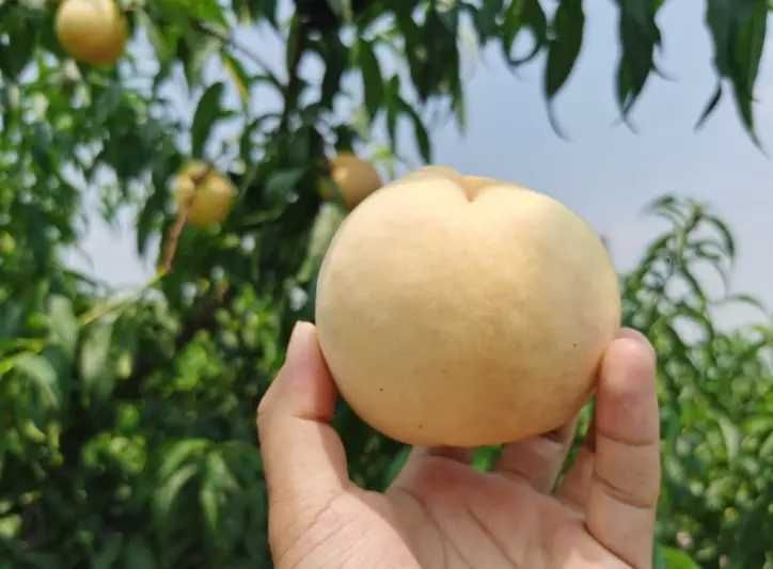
A grasp on the unripe peach on tree seen at (203, 194) requires a jaw opening of about 0.07 m.
From where the picture was taken, the unripe peach on tree seen at (203, 194) is about 1.79 m away.
